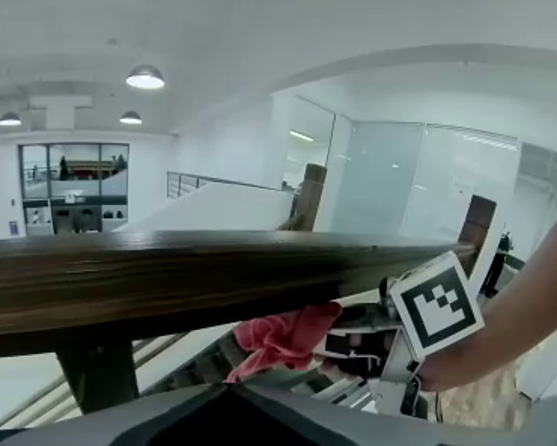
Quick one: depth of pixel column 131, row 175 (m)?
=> Approx. 6.47 metres
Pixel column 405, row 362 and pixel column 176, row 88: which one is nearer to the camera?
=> Pixel column 405, row 362
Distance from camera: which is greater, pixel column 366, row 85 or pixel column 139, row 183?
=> Pixel column 139, row 183
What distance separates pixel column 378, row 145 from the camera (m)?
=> Approx. 3.88 metres
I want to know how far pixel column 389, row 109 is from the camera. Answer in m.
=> Approx. 3.68 metres
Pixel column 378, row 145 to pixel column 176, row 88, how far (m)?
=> Approx. 4.97 metres
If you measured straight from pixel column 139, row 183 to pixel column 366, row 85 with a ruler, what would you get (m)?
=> Approx. 6.64 metres
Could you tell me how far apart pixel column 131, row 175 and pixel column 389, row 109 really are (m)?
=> Approx. 6.98 metres
